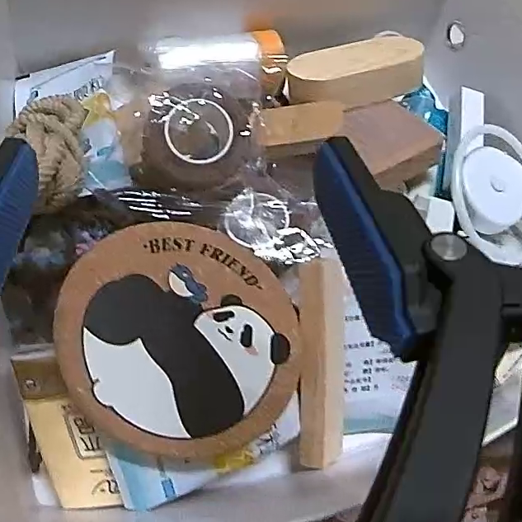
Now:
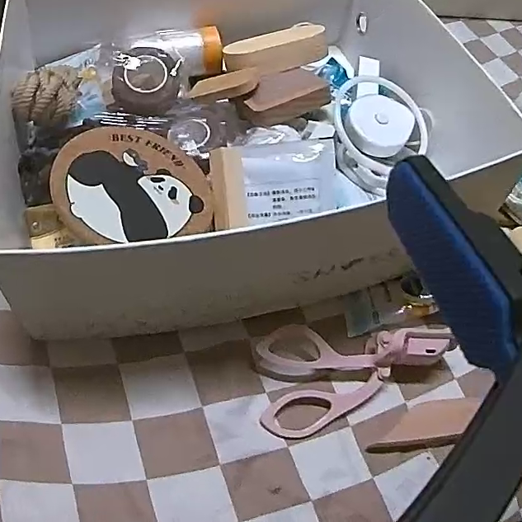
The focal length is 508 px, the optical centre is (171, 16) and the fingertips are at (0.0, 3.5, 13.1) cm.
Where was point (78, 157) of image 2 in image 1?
[100, 289]
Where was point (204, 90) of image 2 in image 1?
[269, 136]
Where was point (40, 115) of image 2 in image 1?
[36, 200]
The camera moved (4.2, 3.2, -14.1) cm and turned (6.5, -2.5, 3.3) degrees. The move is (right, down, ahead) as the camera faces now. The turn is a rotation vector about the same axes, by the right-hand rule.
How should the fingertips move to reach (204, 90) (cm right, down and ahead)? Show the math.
Match in image 1: (269, 136)
Lens distortion: small
Corrected for the turn = (269, 136) rotated by (-6.5, 2.5, -3.3) degrees = (305, 193)
Shift in y = 193 − 90 = 103 px
Pixels from centre = 193 − 16 = 177 px
Depth = (focal length × move down − pixels from centre × move ahead) / shift = (508 × 3.2 − 177 × (-14.1)) / 103 = (1625.6 − (-2495.7)) / 103 = 4121.3 / 103 = 40.0 cm
Right of the camera = (x − centre x) × depth / focal length = (204 − 171) × 40.0 / 508 = 2.6 cm
Down from the camera = (y − centre y) × depth / focal length = (90 − 16) × 40.0 / 508 = 5.8 cm
Offset = (right, down, depth) − fingertips = (2.6, 5.8, 40.0) − (0.0, 3.5, 13.1) = (2.6, 2.3, 26.9) cm
Between the fingers? no
